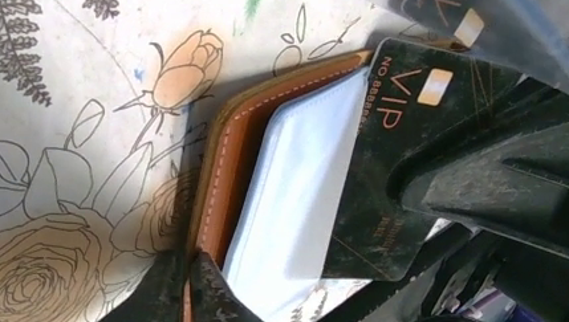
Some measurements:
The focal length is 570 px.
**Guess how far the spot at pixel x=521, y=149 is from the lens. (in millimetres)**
198

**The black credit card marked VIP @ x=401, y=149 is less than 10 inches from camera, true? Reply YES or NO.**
YES

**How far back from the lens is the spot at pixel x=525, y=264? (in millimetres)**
425

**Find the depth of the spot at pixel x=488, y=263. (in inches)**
17

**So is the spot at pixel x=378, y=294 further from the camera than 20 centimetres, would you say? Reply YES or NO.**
YES

